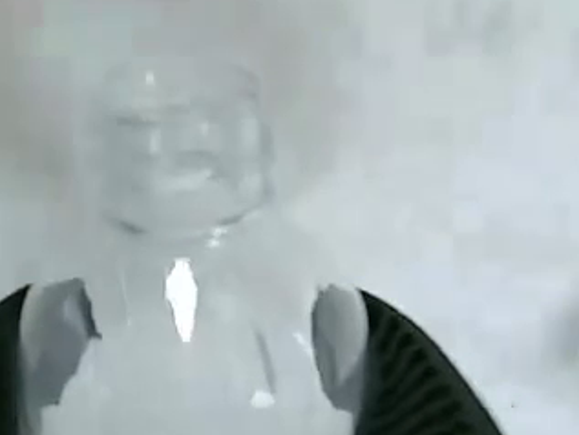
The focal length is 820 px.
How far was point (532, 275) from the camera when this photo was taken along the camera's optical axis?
0.501ft

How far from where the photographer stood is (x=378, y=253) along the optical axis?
0.147m

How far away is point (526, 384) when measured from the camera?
16.1 cm

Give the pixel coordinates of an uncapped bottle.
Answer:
[179,158]

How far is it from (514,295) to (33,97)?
0.091 m

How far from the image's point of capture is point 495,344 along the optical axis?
15.7 cm

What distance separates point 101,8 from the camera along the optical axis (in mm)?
126

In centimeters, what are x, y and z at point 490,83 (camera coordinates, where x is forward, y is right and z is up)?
(13.8, 3.3, 2.2)

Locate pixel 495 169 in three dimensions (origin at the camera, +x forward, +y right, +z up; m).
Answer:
(0.144, 0.035, 0.008)

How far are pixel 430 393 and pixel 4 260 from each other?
0.075 metres

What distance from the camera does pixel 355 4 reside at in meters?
0.131

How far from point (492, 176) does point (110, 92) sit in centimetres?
6.6

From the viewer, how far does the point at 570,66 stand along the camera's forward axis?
139 millimetres

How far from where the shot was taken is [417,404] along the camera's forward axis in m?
0.107

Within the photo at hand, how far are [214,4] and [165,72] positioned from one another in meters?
0.013
